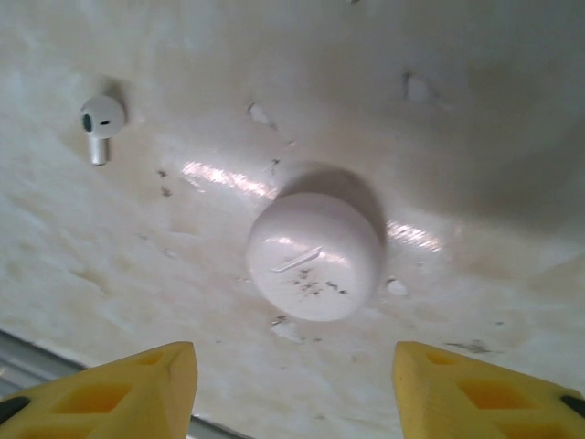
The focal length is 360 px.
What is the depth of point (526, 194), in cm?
10.9
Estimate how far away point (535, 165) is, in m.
0.105
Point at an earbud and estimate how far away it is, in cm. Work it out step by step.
Location: (102, 112)
Endpoints: (87, 133), (125, 123)
Size in pixels = sqrt((125 - 87)**2 + (133 - 123)**2) = 39 px
Real size ~ 1.5 cm
Distance = focal length * real size / size in pixels = 360 * 1.5 / 39 = 13.8 cm
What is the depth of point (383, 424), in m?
0.177
